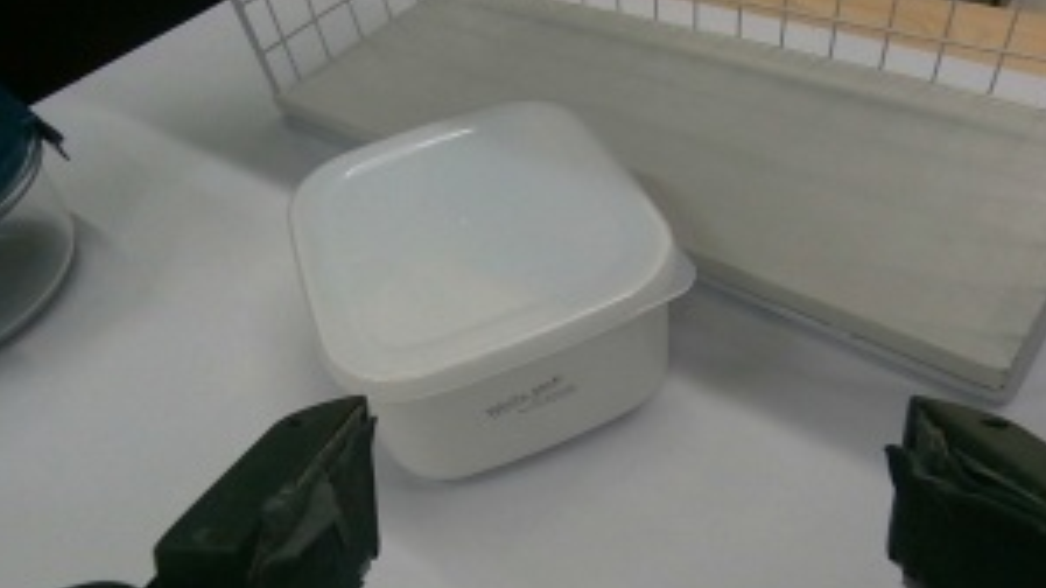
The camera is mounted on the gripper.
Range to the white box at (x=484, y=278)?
Approximately 234 millimeters
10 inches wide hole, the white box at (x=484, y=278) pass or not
Yep
